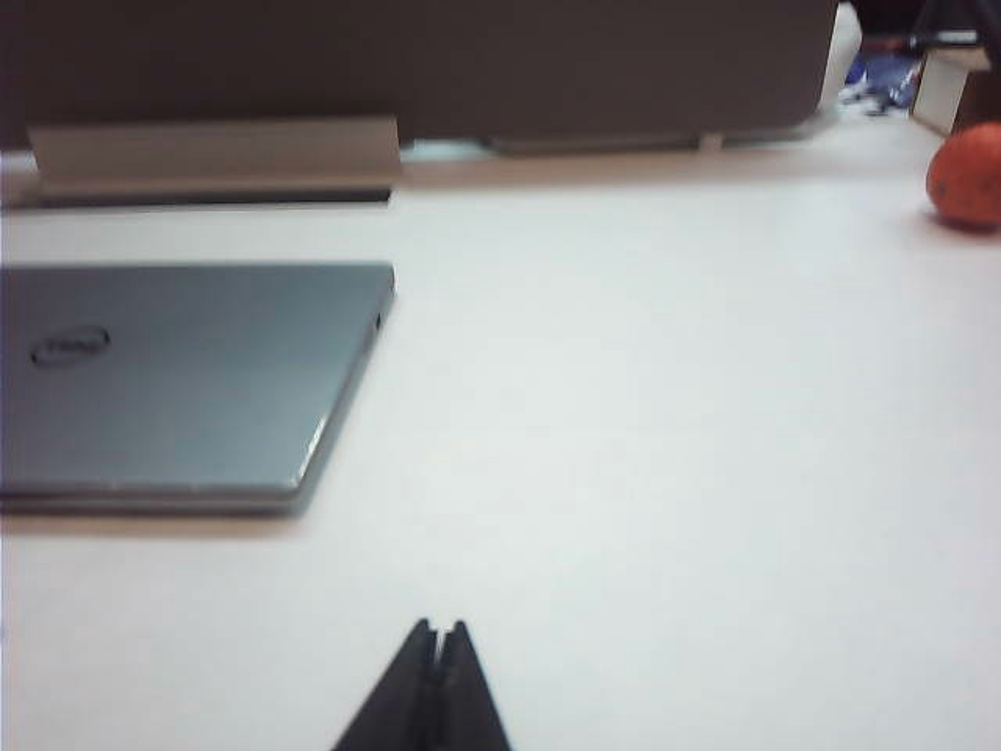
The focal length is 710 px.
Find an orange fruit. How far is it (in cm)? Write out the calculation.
Pixel: (964, 172)
Endpoints: (963, 130), (963, 222)
Apparent size = 222 - 130 = 92 px
Real size: about 6.8 cm
Depth = focal length * real size / apparent size = 710 * 6.8 / 92 = 52.5 cm
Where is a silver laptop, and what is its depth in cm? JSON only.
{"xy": [165, 387], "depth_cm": 36.3}
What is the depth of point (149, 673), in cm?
24.7
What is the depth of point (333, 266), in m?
0.481
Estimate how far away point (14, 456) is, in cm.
32.0
